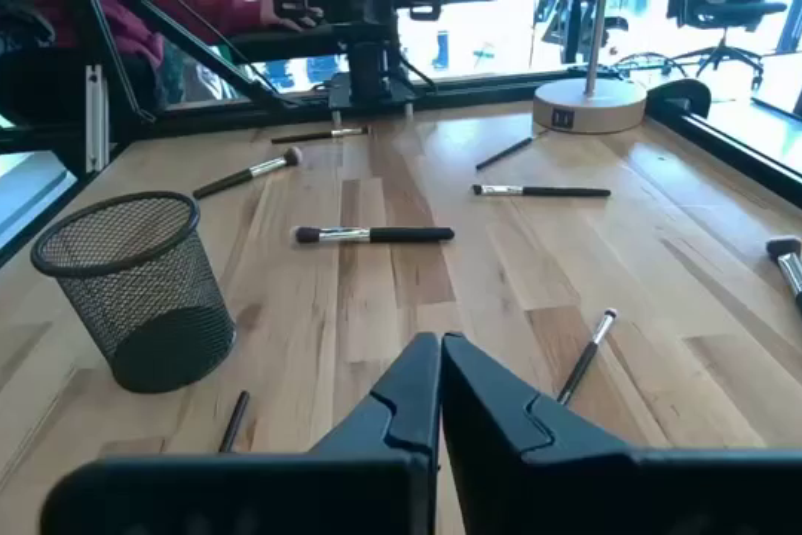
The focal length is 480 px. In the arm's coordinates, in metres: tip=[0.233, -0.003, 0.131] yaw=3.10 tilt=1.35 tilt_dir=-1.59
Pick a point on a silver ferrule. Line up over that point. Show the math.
Silver ferrule: at (792, 266)
Going straight down, the gripper lands: below the picture
Error right in the picture ≈ 0.254 m
Error up in the picture ≈ 0.203 m
Picture right, in the arm's axes = (cos(yaw), sin(yaw)) = (cos(3.10), sin(3.10)) = (-0.999, 0.042)
Picture up, in the arm's axes = (-sin(yaw), cos(yaw)) = (-0.042, -0.999)
Move = error right × picture right + error up × picture up = 0.254 × (-0.999, 0.042) + 0.203 × (-0.042, -0.999) = (-0.262, -0.192) m
New position = tip + move = (0.233, -0.003) + (-0.262, -0.192) = (-0.029, -0.195) m
Distance to move = √((-0.262)² + (-0.192)²) = 0.325 m
Lined up already (within 0.02 m)? 0.325 ≥ 0.02, so no
